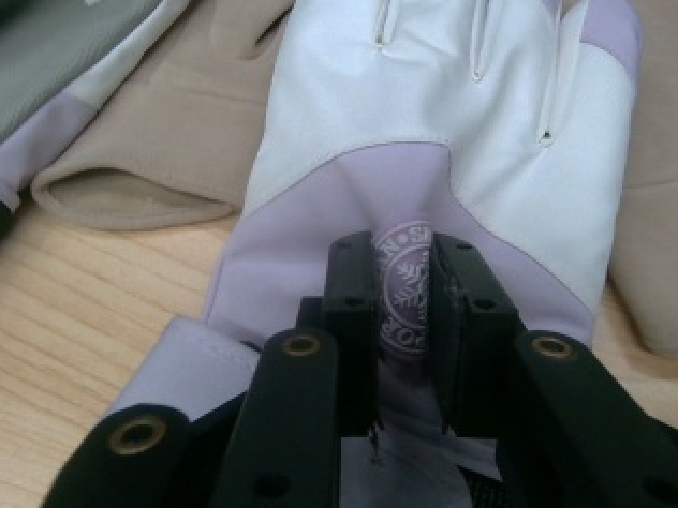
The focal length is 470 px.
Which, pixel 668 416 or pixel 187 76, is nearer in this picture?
pixel 668 416

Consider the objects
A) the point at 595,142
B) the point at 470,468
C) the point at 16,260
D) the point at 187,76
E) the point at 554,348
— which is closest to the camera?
the point at 554,348

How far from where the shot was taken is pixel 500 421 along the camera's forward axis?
0.076 metres

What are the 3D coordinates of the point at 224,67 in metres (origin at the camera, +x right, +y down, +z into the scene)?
(-0.045, -0.073, 0.183)

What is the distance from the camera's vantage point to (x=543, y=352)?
6.8cm

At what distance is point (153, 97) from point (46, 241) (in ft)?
0.210

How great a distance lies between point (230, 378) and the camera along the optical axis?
91 mm

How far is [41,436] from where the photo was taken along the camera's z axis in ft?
0.424

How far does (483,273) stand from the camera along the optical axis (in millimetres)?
84

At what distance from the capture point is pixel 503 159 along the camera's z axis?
0.390 feet

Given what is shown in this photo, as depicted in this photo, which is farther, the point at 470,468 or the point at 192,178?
the point at 192,178

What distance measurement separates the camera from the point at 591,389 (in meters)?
0.059

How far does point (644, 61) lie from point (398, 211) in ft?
0.456

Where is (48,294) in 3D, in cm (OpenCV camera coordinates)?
(-9.2, 1.3, 15.0)

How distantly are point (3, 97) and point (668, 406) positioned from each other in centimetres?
22.6

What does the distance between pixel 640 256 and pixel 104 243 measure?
6.77 inches

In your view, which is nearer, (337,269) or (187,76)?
(337,269)

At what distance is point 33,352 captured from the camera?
0.462 feet

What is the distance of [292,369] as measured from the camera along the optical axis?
0.213 ft

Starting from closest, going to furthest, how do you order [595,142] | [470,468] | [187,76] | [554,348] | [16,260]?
[554,348], [470,468], [595,142], [16,260], [187,76]

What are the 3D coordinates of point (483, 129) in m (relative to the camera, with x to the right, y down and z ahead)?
(0.038, -0.033, 0.121)

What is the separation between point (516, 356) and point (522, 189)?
0.197ft

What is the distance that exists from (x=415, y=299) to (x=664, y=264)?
0.091m
